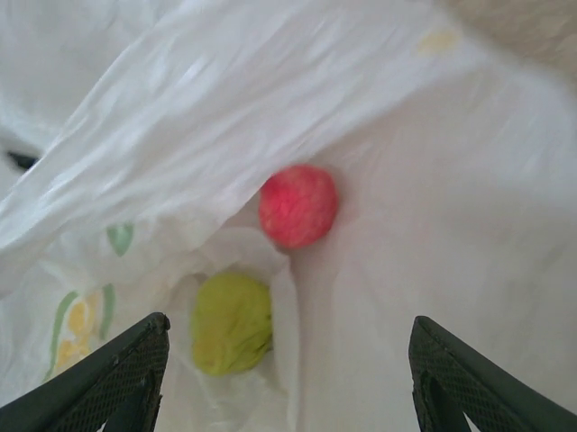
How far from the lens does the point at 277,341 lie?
26.9cm

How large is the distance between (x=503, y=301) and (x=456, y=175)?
8.6 centimetres

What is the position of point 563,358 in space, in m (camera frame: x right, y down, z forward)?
(0.138, 0.072, 0.175)

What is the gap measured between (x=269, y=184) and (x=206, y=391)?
17.9 cm

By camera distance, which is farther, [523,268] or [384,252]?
[384,252]

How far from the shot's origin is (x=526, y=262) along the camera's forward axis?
19.8 centimetres

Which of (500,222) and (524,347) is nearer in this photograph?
(524,347)

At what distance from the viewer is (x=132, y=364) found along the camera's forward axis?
7.9 centimetres

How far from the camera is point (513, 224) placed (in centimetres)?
20.9

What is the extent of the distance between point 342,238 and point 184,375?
0.185 meters

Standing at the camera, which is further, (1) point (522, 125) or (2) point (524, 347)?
(1) point (522, 125)

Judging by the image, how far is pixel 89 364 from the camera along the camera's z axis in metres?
0.070

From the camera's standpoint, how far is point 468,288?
0.210 m

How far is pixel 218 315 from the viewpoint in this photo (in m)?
0.252

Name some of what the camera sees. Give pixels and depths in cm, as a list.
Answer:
- red apple (298,205): 25.5 cm
- green apple (232,323): 24.9 cm

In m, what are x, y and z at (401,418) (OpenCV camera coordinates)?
(0.067, 0.120, 0.205)

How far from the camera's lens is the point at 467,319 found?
0.205 m

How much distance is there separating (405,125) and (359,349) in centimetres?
17.0
